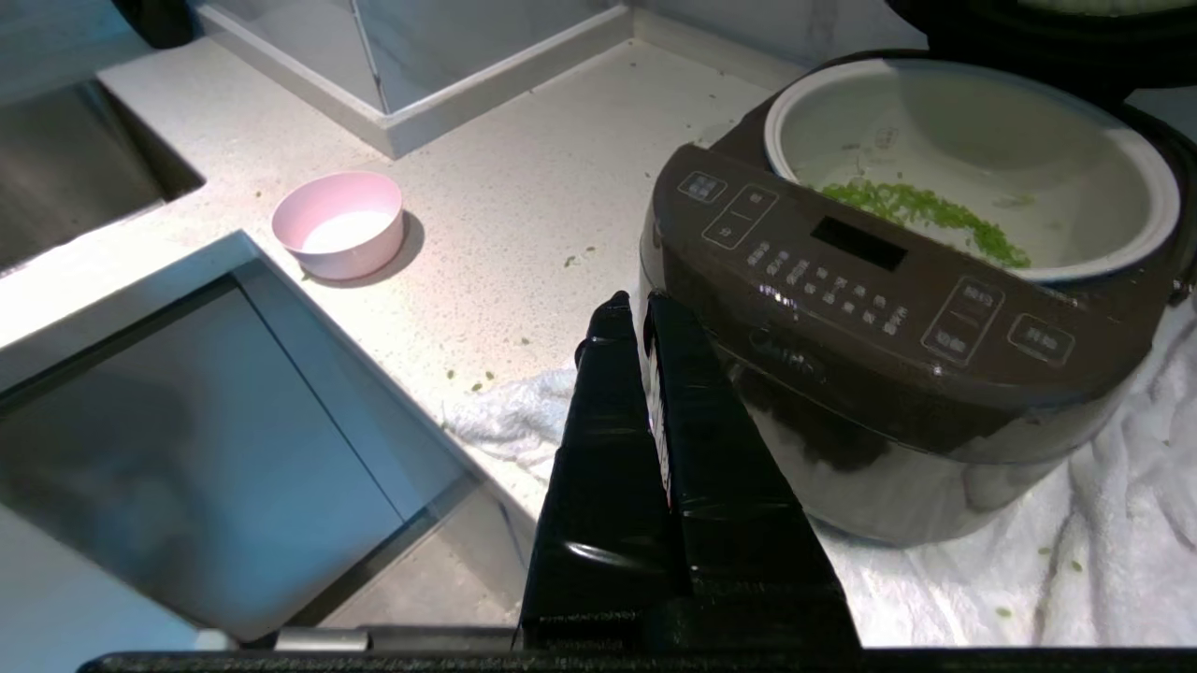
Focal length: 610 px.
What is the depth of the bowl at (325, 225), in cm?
56.3
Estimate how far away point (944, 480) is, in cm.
27.6
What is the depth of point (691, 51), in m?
0.811
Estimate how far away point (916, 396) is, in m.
0.245
